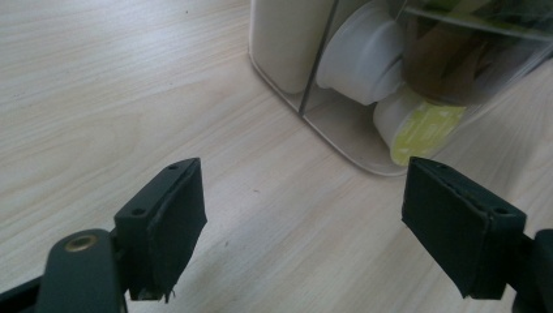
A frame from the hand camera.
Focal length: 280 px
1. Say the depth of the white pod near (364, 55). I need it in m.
That's 0.136 m.
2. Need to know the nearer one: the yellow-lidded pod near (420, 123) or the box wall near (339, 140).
The yellow-lidded pod.
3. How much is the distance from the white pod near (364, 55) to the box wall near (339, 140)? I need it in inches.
It comes to 2.2 in.
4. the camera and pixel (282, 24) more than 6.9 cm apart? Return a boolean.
true
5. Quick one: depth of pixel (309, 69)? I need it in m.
0.155 m.
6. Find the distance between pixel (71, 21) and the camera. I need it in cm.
I'd say 20.0 cm.
